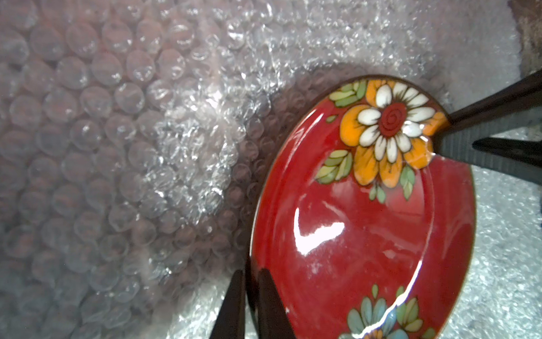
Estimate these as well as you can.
nearer the camera? the red plate at pixel x=362, y=236 or point x=119, y=199
=> point x=119, y=199
Which is at less depth: point x=208, y=266 or point x=374, y=245?
=> point x=208, y=266
the depth at point x=183, y=301?
=> 10.4 centimeters
What's the spatial distance between point x=183, y=301 and the red plate at pixel x=362, y=236?
=> 10.1 centimeters
Okay, how far behind point x=107, y=253 does point x=395, y=310 sit?
=> 6.2 centimeters
What's the 3D distance point x=208, y=266 to point x=395, y=310?
=> 11.8 centimeters
is the camera less than 8 centimeters away from point x=347, y=21
=> no
